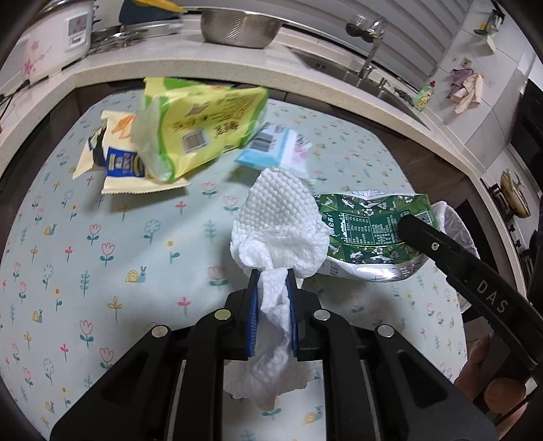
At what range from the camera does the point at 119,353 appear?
10.6 centimetres

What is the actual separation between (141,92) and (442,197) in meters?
1.344

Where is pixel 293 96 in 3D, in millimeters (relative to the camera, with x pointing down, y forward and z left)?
(-273, 401, -46)

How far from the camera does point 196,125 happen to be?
0.195 meters

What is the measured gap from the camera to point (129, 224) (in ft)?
0.559

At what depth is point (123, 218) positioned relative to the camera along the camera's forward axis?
17.1 centimetres

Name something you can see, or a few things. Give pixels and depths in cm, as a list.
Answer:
- cream wrapper (118,159): 16.7 cm
- crumpled white tissue (278,224): 12.7 cm

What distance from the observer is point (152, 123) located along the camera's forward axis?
0.461 ft

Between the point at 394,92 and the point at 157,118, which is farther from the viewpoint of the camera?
the point at 394,92

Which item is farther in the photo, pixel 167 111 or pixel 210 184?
pixel 210 184

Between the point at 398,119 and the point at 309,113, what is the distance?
27.9cm

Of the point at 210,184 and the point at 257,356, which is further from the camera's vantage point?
the point at 210,184

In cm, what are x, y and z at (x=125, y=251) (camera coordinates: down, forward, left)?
(2.9, 15.5, 13.4)

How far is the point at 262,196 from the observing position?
0.423 ft

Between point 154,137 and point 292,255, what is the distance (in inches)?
6.01

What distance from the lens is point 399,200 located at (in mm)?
146

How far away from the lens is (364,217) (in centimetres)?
14.4

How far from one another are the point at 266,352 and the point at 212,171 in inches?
7.97
